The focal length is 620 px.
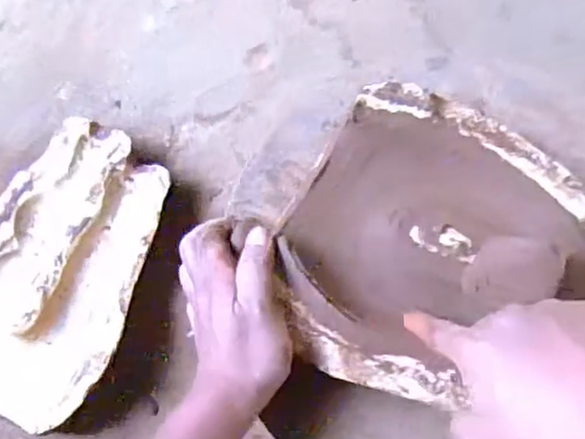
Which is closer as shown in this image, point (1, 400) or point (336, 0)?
point (1, 400)

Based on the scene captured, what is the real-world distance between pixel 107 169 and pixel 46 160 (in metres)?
0.080

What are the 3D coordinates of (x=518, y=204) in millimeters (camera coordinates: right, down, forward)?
(170, -10, 491)

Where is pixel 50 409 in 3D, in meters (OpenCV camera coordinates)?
(-0.267, 0.209, 0.655)

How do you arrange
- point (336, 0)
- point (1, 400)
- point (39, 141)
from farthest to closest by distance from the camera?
point (336, 0) → point (39, 141) → point (1, 400)

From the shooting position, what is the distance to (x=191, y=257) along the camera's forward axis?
460 mm

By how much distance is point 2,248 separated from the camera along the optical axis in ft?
2.357

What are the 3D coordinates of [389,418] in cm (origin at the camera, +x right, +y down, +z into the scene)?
(7.5, 15.9, 49.4)

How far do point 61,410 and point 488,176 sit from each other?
492 millimetres

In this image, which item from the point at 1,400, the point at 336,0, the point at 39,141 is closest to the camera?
the point at 1,400

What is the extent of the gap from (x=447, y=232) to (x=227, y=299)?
0.547 feet

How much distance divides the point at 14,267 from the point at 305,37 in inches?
20.40

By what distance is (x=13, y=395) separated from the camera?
0.656 metres

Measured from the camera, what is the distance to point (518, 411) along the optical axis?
0.334 metres

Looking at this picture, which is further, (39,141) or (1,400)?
(39,141)

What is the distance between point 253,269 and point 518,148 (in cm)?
23.0

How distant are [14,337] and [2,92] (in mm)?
373

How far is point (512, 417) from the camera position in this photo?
33.6 centimetres

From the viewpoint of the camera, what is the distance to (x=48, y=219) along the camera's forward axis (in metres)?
0.735

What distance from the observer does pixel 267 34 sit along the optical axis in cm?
92.9

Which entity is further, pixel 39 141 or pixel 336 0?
pixel 336 0

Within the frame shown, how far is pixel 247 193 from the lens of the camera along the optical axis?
52.0 cm

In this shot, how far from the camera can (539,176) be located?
485 mm
